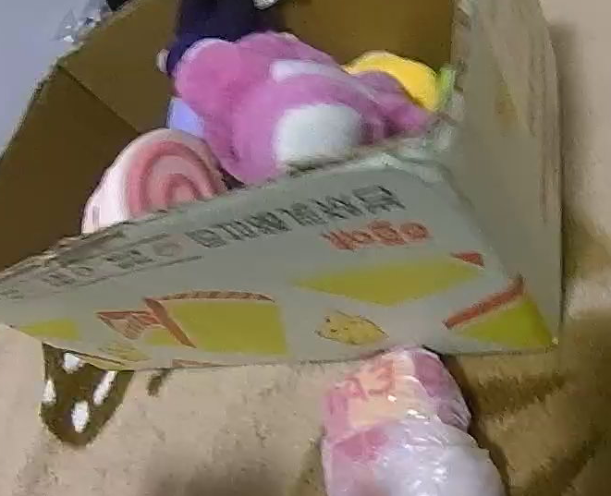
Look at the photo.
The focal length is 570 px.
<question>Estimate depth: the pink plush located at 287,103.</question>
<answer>12.4cm.</answer>
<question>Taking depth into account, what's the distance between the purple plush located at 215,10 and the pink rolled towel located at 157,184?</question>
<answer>8.4cm.</answer>
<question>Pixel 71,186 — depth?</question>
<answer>30.5cm.</answer>
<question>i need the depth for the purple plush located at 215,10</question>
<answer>24.2cm.</answer>
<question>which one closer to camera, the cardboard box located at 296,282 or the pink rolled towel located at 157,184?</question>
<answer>The cardboard box.</answer>
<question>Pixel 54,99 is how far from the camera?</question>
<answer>29.6cm.</answer>
